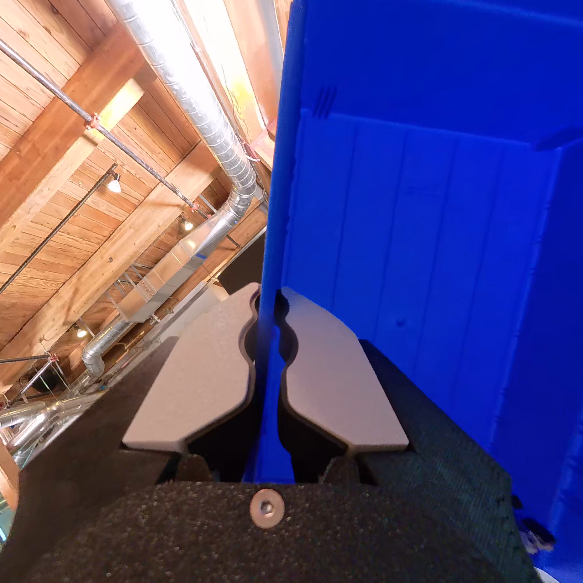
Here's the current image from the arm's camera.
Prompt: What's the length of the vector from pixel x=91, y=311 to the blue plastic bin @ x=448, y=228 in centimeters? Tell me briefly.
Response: Measured in 3D, the distance from pixel x=91, y=311 to the blue plastic bin @ x=448, y=228 is 487.9 cm.

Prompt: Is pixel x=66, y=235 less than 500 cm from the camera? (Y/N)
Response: Y

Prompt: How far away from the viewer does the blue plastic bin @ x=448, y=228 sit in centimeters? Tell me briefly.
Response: From where the picture was taken, the blue plastic bin @ x=448, y=228 is about 20.7 cm away.

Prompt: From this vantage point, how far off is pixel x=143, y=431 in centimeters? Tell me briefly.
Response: In camera coordinates, pixel x=143, y=431 has a depth of 6.0 cm.

